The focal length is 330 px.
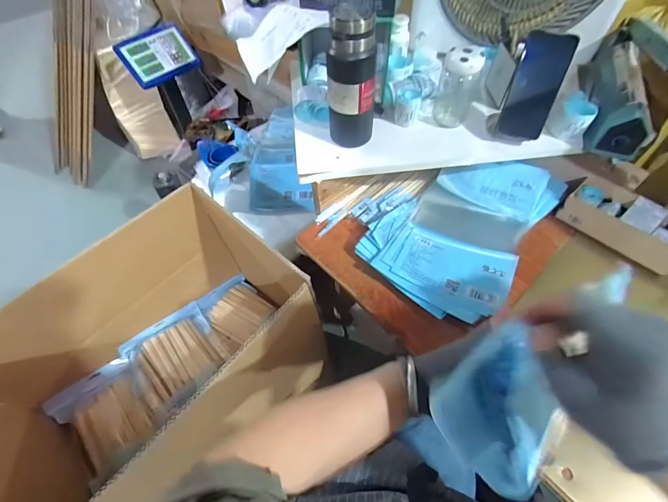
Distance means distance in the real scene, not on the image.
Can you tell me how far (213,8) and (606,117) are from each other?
122.5 cm

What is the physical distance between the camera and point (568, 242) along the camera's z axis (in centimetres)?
64.9

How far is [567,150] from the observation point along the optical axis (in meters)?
0.637

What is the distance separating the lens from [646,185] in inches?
28.47

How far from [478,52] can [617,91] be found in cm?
28.2

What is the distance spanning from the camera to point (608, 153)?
0.610 meters

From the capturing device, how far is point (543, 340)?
0.221 metres

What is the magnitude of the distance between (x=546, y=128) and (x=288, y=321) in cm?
60.7

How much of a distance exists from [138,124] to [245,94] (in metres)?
0.467

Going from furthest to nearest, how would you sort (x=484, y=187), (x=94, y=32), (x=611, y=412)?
(x=94, y=32) > (x=484, y=187) > (x=611, y=412)

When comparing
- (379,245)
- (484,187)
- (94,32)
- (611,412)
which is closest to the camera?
(611,412)

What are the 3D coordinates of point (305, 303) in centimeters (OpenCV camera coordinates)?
(-4.4, 8.4, 53.2)

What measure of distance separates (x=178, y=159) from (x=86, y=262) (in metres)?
1.009

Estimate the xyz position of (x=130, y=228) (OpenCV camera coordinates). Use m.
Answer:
(-0.373, -0.041, 0.620)

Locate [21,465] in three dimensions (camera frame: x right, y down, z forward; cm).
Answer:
(-49.9, 34.3, 53.6)

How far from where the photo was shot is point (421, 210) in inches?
26.42

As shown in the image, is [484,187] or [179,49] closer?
[484,187]

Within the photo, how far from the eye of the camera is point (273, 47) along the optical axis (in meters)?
0.595

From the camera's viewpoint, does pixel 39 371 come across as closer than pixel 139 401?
Yes

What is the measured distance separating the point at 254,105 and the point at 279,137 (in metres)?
0.589

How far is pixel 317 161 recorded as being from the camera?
24.59 inches

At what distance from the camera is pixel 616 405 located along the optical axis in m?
0.191

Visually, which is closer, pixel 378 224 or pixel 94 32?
pixel 378 224
